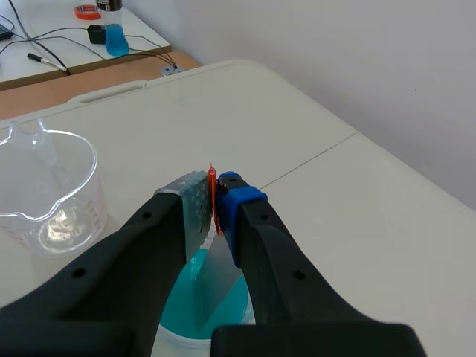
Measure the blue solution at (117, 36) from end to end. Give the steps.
True span ≈ 9.1 cm
Edges: (117, 24), (117, 56)
Span in the image = 56 − 24 = 32 px
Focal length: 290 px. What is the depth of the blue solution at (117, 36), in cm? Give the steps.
Distance from the camera = focal length × true span ÷ span in the image = 290 × 9.1 ÷ 32 = 82.5 cm
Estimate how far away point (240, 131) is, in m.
0.422
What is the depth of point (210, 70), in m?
0.517
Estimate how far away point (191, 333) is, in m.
0.223
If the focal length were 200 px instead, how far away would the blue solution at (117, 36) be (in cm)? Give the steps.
Distance from the camera = focal length × true span ÷ span in the image = 200 × 9.1 ÷ 32 = 56.9 cm
